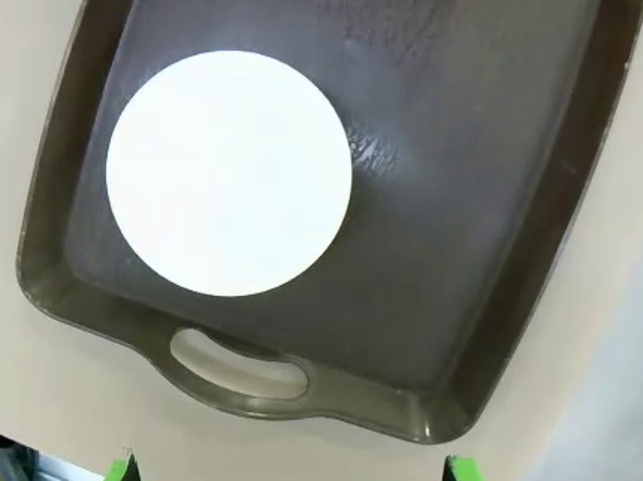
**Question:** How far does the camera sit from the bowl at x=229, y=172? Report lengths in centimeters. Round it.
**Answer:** 23cm

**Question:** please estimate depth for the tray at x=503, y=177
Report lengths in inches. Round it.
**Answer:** 11in

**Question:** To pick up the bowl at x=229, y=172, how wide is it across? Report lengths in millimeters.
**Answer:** 112mm

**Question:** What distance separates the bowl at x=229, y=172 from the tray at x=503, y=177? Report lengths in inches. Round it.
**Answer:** 6in

